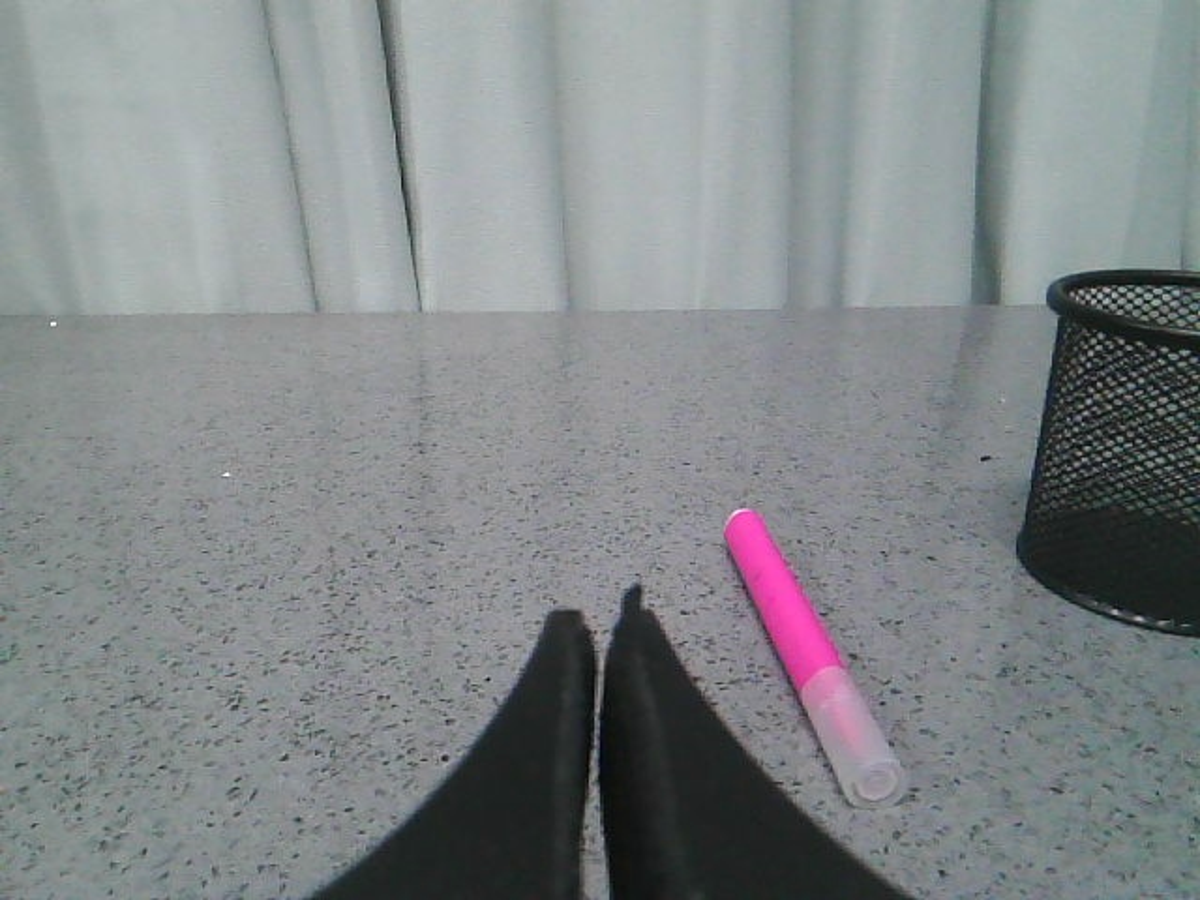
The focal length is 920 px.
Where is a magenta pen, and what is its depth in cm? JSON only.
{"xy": [869, 773], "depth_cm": 22.3}
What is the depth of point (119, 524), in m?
0.36
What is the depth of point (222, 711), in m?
0.26
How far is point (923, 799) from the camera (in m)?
0.23
